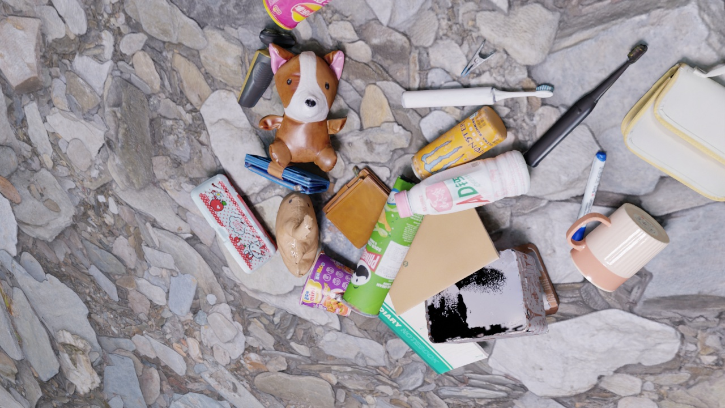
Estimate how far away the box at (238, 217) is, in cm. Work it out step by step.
Opposite edges: (203, 182), (262, 265)
True span ≈ 20.5 cm
Span in the image = √((262 − 203)² + (265 − 182)²) = 102 px
Focal length ≈ 520 px
Distance from the camera = focal length × true span ÷ span in the image = 520 × 20.5 ÷ 102 = 104.5 cm
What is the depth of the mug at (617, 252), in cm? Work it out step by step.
Opposite edges: (580, 272), (647, 213)
True span ≈ 12.9 cm
Span in the image = √((647 − 580)² + (272 − 213)²) = 89 px
Distance from the camera = focal length × true span ÷ span in the image = 520 × 12.9 ÷ 89 = 75.4 cm
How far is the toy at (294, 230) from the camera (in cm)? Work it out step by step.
Opposite edges: (295, 192), (298, 277)
True span ≈ 15.0 cm
Span in the image = √((298 − 295)² + (277 − 192)²) = 85 px
Distance from the camera = focal length × true span ÷ span in the image = 520 × 15.0 ÷ 85 = 91.8 cm
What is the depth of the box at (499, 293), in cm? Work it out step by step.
Opposite edges: (424, 303), (558, 303)
True span ≈ 22.5 cm
Span in the image = 558 − 424 = 134 px
Distance from the camera = focal length × true span ÷ span in the image = 520 × 22.5 ÷ 134 = 87.3 cm
